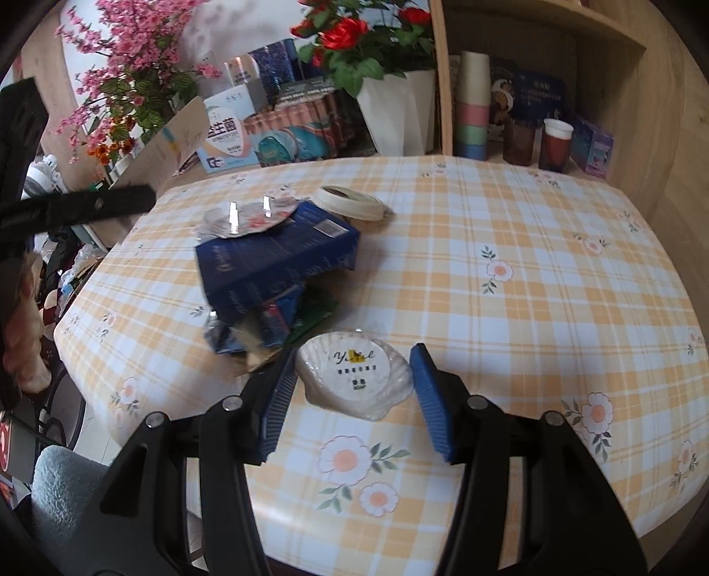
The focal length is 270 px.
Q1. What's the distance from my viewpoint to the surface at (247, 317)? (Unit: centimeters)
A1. Measured from the camera, the surface at (247, 317) is 21cm away.

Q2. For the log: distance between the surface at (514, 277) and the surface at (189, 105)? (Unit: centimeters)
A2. A string stretched from the surface at (514, 277) to the surface at (189, 105) would measure 32cm.

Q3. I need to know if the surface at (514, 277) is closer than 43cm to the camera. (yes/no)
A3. yes

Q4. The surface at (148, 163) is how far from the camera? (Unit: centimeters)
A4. Looking through the camera, the surface at (148, 163) is about 12cm away.

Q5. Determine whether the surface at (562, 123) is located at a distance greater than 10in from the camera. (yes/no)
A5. yes

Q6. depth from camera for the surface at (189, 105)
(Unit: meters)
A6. From the lens, the surface at (189, 105) is about 0.13m away.

